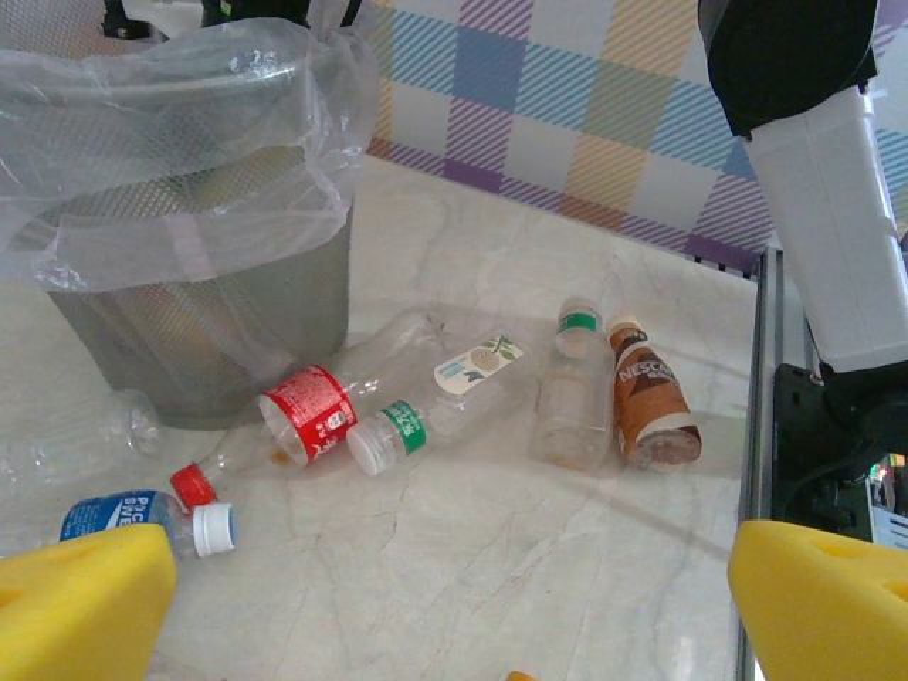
If a vertical crop line were drawn between the red-labelled bottle near (315, 414) and the brown bottle near (650, 410), which side, left or right, should you keep to retain the brown bottle near (650, 410)?
right
If the arms must not cross, with one working from the image's left and the other from its right, which object goes to the right arm, the brown bottle near (650, 410) or the red-labelled bottle near (315, 414)?
the brown bottle
